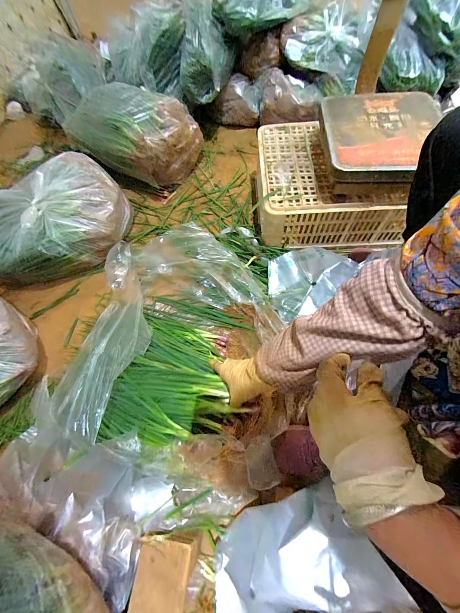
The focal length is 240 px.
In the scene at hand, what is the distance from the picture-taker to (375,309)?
248mm

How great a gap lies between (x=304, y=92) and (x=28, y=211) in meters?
1.015

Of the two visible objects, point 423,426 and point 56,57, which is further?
point 56,57

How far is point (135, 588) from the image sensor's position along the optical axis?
1.296 feet

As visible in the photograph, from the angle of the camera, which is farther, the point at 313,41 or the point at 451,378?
the point at 313,41

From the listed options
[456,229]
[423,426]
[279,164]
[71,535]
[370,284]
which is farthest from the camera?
[279,164]

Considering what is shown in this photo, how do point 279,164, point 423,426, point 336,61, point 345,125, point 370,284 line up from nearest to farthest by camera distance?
point 370,284, point 423,426, point 345,125, point 279,164, point 336,61

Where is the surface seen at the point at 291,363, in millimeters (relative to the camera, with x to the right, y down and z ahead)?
(83, 78, 330)

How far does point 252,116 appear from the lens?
105.1cm

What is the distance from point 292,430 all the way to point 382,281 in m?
0.432

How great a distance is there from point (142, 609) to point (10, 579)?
0.213 metres

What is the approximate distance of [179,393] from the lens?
1.522 ft

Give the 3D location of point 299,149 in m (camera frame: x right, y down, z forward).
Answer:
(0.216, -0.488, 0.758)

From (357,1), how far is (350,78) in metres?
0.184

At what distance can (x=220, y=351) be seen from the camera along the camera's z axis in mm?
651

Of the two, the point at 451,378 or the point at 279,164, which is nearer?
the point at 451,378

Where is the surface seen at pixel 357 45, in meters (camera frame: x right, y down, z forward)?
(0.447, -0.915, 0.854)

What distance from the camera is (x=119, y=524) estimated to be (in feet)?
1.465

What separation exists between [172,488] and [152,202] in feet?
2.979

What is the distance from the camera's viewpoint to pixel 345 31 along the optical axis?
832 millimetres

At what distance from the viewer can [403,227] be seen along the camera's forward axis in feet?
2.319

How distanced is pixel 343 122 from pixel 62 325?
986mm

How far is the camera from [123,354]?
1.772 feet
